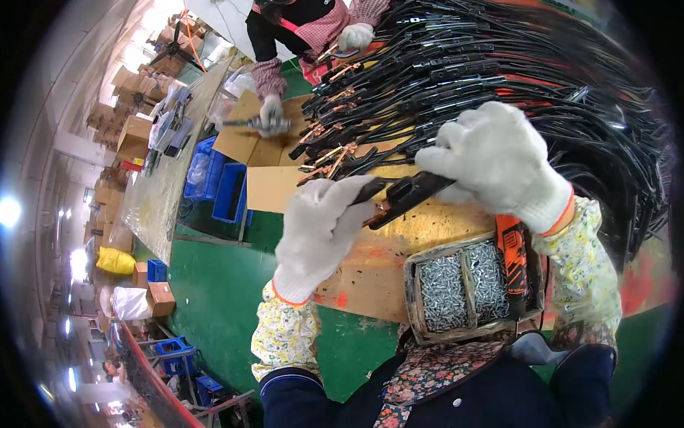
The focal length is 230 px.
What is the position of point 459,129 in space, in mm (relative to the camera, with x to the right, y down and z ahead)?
(104, -76, 171)

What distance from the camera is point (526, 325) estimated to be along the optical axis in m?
0.296

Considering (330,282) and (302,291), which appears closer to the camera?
(302,291)

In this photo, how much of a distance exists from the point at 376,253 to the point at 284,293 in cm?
25.3

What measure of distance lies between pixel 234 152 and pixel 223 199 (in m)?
1.045

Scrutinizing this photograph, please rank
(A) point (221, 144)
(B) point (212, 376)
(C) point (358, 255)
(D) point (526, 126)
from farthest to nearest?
(B) point (212, 376) > (A) point (221, 144) > (C) point (358, 255) > (D) point (526, 126)

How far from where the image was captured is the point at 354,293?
0.454 metres

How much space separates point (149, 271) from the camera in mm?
1857

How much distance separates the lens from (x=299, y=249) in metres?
0.216

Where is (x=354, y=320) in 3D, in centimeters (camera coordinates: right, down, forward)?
(7.1, 61.6, 120.7)

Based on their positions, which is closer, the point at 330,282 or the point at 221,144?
the point at 330,282

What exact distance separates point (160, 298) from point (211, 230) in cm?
105.9

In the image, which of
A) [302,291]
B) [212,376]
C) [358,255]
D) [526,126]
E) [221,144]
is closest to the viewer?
[526,126]

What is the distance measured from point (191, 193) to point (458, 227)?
231.6cm

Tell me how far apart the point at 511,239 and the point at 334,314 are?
1.206 metres

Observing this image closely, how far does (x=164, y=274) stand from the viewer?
194.6 centimetres

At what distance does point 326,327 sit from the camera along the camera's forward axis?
4.069 feet

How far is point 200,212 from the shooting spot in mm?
1922

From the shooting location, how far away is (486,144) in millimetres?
150

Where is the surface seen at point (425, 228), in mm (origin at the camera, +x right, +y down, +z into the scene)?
(163, 28, 420)

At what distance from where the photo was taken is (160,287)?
69.88 inches

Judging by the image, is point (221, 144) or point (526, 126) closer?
point (526, 126)

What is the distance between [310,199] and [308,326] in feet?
0.566
